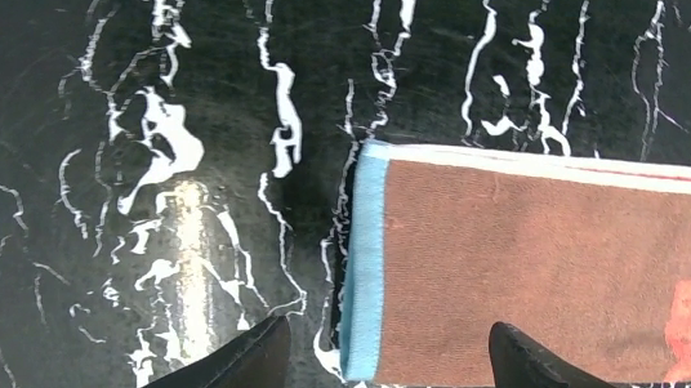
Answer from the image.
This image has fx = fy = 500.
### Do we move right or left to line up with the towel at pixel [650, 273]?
right

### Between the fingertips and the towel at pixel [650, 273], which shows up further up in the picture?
the towel at pixel [650, 273]

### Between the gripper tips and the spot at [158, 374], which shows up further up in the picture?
the gripper tips

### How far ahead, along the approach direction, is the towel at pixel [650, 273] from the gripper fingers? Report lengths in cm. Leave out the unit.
10.7

